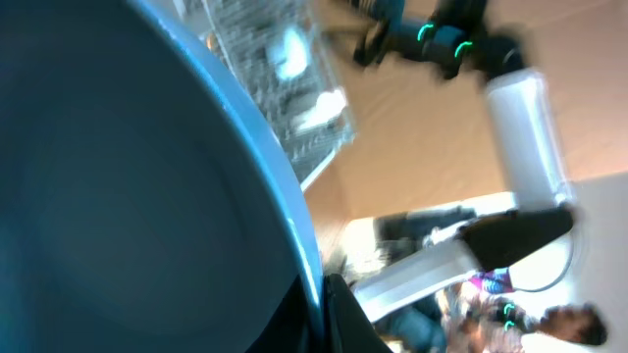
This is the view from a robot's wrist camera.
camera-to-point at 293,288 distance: 79 millimeters
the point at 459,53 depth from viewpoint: 441 millimeters
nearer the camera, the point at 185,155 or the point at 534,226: the point at 185,155
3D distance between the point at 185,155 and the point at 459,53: 442 millimeters
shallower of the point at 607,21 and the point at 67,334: the point at 67,334
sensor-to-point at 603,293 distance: 1403 millimeters
